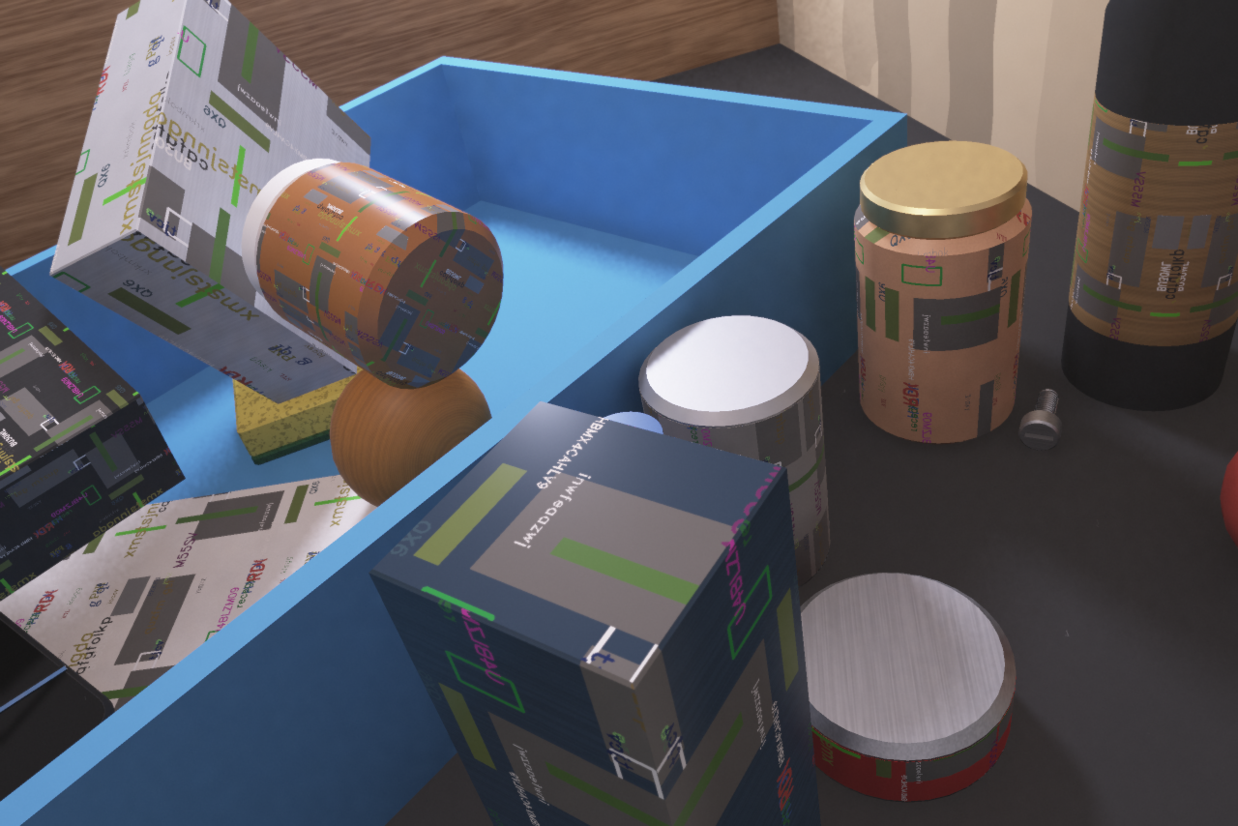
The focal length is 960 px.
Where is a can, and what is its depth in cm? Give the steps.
Location: (905, 686)
Opposite edges: (901, 573), (923, 801)
Apparent size = sqrt((923 - 901)^2 + (801 - 573)^2) = 229 px
Real size ≈ 8.5 cm
Depth = focal length * real size / apparent size = 960 * 8.5 / 229 = 35.6 cm
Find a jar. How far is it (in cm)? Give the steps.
Location: (374, 270)
Opposite edges: (249, 210), (490, 330)
Apparent size = sqrt((490 - 249)^2 + (330 - 210)^2) = 269 px
Real size ≈ 12.4 cm
Depth = focal length * real size / apparent size = 960 * 12.4 / 269 = 44.3 cm
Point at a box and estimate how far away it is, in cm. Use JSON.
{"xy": [196, 186], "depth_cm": 48.0}
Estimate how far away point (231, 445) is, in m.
0.60
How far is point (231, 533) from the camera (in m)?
0.52
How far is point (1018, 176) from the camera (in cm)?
42.1
